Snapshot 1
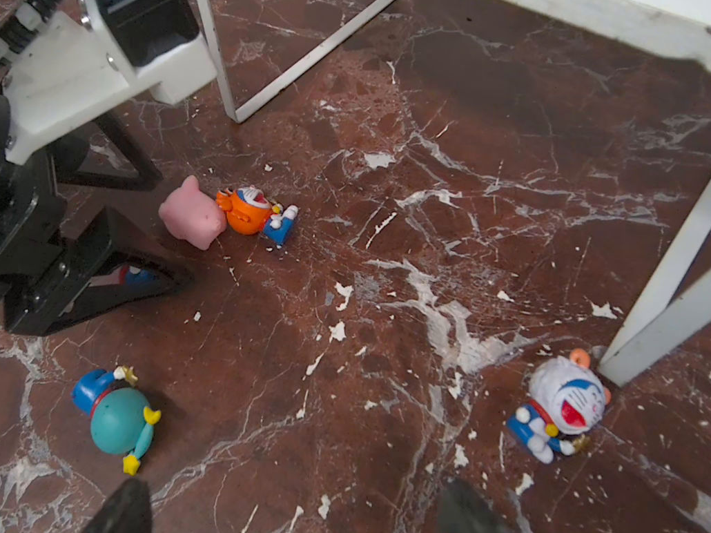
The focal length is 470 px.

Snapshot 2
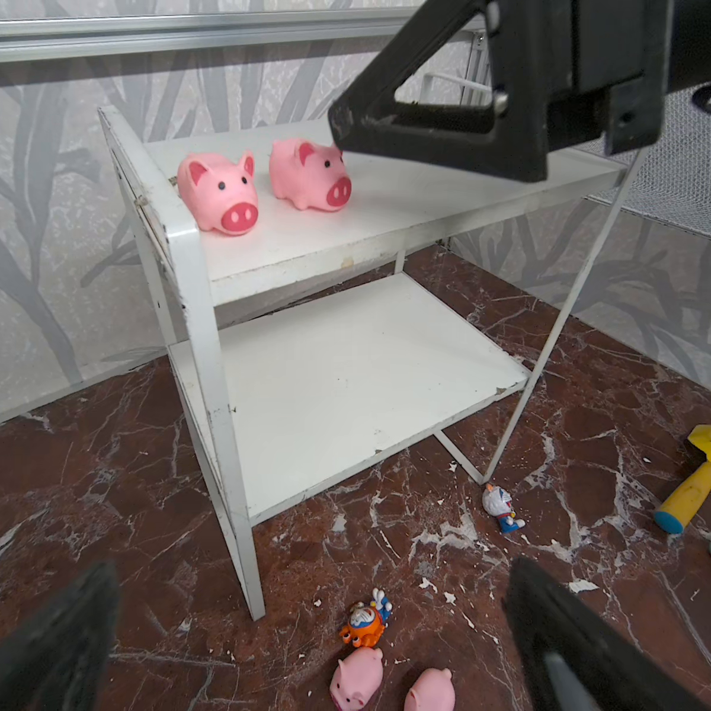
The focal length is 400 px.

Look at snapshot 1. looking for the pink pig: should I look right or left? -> left
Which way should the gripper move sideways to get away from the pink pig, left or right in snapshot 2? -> right
